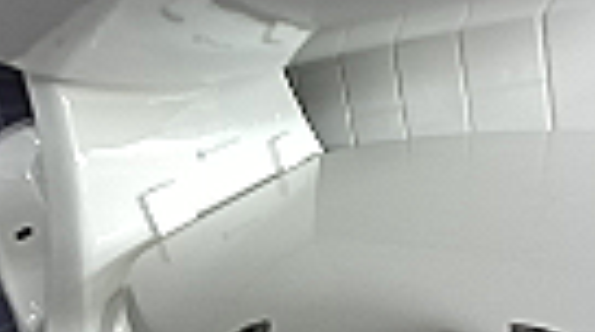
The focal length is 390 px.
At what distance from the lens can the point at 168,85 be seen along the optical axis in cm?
31.9

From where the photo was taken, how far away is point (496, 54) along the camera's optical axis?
0.43 m

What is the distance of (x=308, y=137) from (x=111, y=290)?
26.4cm

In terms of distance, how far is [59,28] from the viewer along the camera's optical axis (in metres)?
0.22

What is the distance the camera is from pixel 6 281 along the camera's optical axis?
55.3 centimetres

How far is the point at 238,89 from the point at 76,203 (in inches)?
7.18

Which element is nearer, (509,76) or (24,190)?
(509,76)

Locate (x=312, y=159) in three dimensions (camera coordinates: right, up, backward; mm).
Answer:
(18, 7, -459)

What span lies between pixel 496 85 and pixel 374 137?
171 millimetres

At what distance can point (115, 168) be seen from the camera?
0.30 metres

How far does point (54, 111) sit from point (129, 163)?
58mm

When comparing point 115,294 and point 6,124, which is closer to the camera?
point 115,294

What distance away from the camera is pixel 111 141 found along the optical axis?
0.974 feet

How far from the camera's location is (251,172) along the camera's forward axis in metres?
0.39

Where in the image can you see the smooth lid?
(479, 224)

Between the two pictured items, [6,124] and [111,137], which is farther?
[6,124]

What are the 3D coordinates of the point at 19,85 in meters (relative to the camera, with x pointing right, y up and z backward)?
(-0.429, 0.124, -0.631)

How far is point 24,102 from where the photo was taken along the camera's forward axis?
0.63 meters
